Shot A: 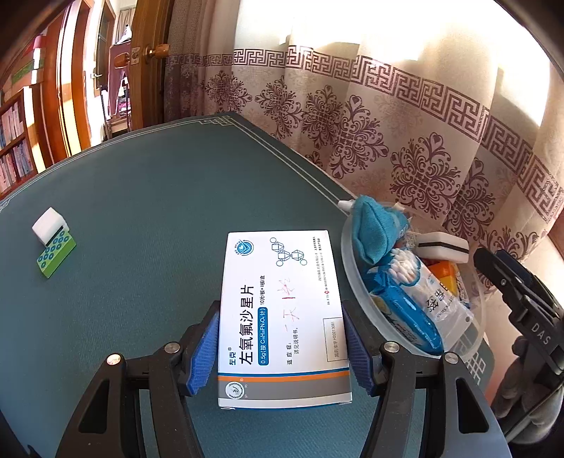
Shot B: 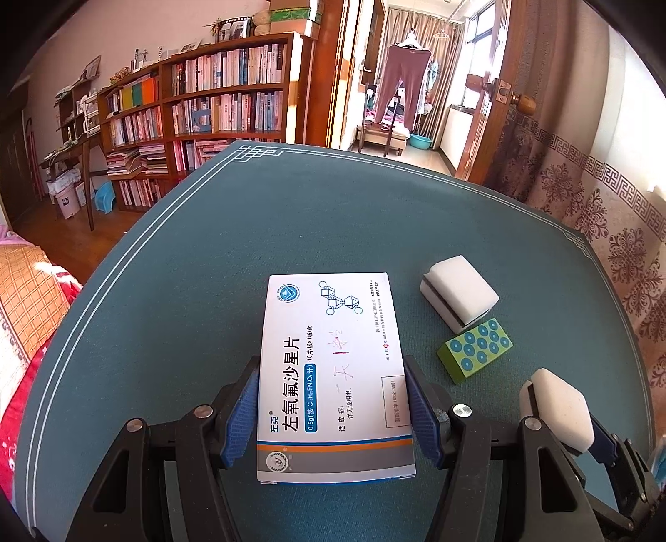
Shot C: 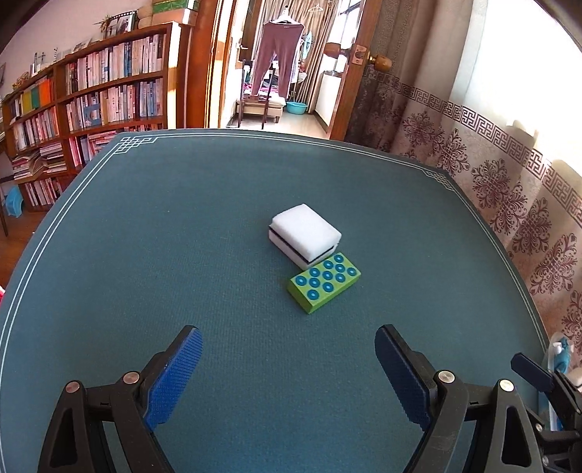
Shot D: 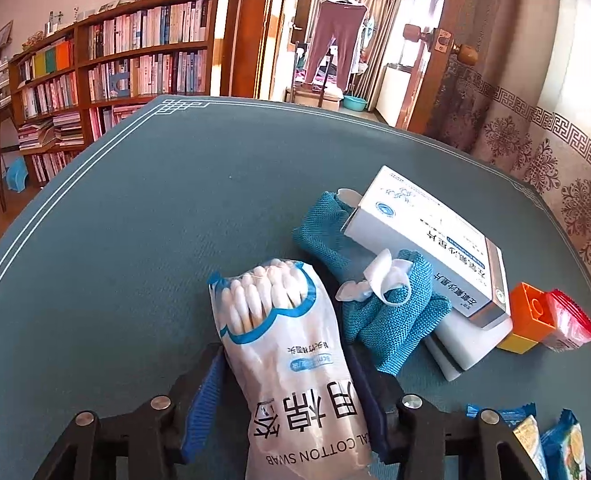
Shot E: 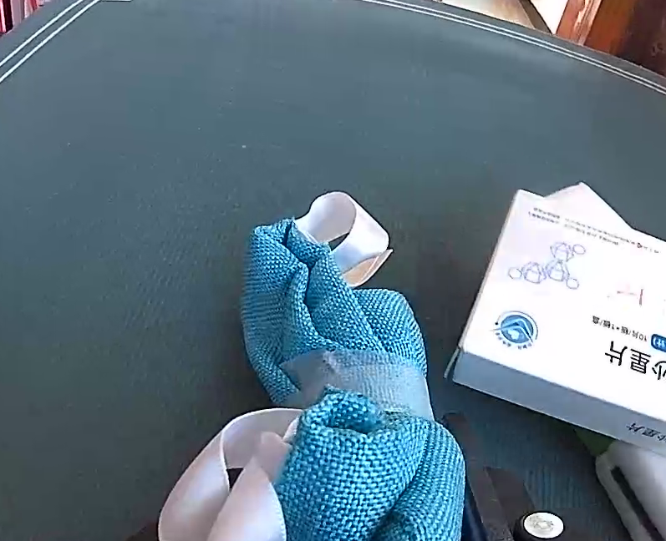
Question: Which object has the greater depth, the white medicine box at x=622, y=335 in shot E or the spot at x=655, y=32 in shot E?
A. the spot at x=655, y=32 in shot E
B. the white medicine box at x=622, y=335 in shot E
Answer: A

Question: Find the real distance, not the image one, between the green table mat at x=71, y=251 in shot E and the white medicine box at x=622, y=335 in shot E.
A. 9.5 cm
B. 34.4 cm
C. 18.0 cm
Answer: C

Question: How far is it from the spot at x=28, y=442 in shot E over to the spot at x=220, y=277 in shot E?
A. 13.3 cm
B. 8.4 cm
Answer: B

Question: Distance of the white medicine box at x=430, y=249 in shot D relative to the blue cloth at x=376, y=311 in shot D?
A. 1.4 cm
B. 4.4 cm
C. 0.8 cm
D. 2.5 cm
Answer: B

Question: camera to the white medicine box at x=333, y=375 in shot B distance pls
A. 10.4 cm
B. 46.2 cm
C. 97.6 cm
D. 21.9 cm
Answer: A

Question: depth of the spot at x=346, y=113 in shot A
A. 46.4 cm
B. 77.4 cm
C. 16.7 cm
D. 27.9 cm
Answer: D

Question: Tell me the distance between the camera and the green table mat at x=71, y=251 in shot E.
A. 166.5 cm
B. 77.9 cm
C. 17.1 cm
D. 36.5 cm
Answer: C

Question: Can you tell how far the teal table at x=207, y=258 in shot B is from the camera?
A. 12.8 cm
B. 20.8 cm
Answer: B

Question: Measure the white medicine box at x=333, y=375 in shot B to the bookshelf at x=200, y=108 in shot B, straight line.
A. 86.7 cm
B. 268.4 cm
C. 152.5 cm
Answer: C

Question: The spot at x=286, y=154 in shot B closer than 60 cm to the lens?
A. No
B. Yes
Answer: B

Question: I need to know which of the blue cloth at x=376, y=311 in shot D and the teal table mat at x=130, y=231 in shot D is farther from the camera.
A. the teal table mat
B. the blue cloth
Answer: A

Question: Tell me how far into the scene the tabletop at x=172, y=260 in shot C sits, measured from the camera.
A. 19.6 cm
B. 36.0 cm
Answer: A

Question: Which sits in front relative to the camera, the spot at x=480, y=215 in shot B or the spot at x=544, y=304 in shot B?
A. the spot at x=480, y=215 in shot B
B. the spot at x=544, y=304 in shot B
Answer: B

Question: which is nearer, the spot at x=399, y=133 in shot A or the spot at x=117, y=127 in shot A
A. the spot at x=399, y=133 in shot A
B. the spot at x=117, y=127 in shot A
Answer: A

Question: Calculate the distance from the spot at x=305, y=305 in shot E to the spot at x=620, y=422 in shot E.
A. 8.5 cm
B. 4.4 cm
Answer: A

